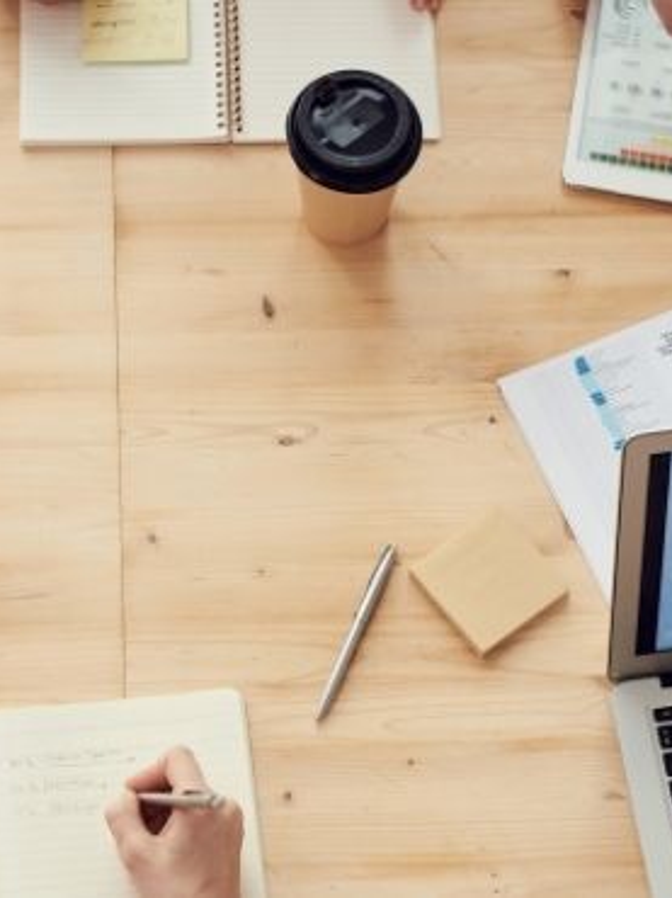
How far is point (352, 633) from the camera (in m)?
1.172
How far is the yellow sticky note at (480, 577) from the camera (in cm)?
118.4
